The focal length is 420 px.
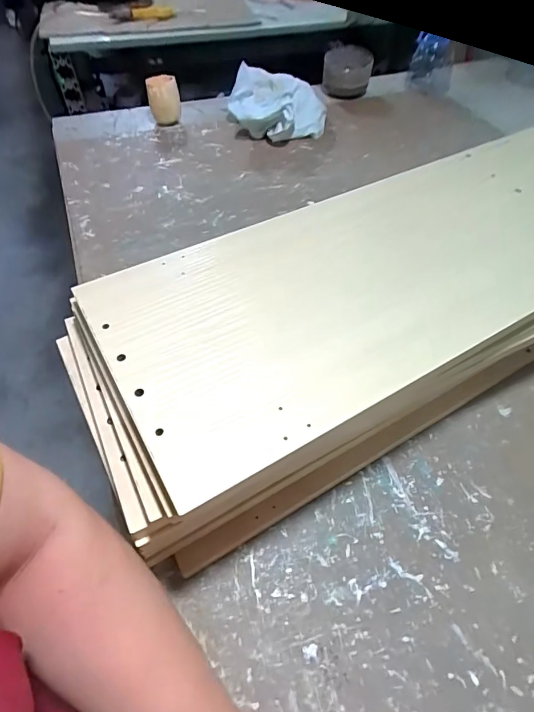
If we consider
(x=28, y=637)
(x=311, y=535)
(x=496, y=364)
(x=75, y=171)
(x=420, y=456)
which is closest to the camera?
(x=28, y=637)

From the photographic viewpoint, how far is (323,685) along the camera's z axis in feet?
0.982

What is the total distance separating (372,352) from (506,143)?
0.359 metres

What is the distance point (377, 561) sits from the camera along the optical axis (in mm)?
351

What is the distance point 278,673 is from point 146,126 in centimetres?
92.8

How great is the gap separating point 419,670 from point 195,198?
653 mm

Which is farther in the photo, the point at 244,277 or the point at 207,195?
the point at 207,195

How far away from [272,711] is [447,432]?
11.12 inches

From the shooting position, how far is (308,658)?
30.9 centimetres

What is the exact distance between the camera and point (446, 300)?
31.5cm

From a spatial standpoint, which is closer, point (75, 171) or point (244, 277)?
point (244, 277)

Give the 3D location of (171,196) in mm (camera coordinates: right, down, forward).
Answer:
(-159, -265, 695)

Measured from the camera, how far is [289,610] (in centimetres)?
32.7

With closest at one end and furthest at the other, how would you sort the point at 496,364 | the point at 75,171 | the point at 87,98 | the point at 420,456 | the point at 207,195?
the point at 420,456 < the point at 496,364 < the point at 207,195 < the point at 75,171 < the point at 87,98

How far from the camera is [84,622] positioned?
0.218 m

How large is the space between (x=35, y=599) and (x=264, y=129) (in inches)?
31.47

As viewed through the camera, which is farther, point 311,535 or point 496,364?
point 496,364

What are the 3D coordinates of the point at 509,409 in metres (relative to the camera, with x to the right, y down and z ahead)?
(0.259, 0.058, 0.446)

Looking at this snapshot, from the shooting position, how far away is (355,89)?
915mm

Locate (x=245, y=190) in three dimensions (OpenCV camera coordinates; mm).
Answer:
(-36, -276, 698)

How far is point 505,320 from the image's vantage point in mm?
306

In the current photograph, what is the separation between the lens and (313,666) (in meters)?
0.306

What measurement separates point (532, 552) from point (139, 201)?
2.204 ft
